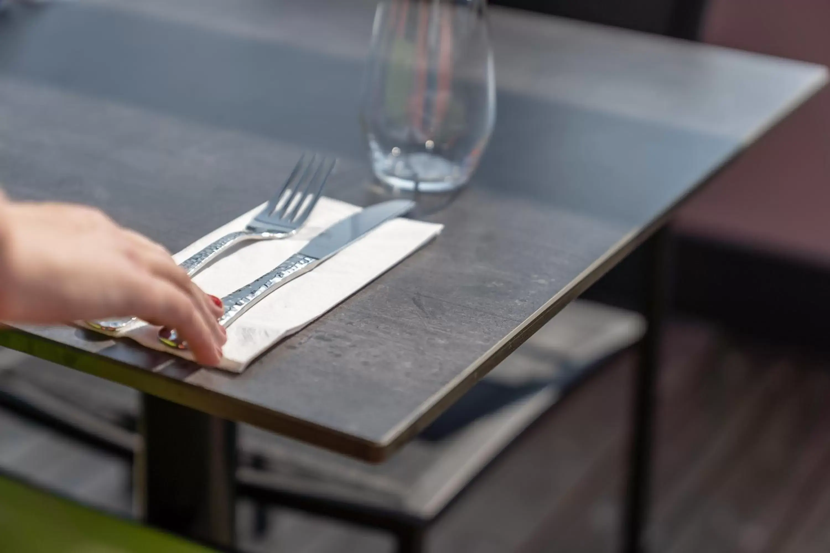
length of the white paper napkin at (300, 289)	20.9 cm
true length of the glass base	6.7 cm
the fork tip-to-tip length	19.3 cm
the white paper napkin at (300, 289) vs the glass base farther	The glass base
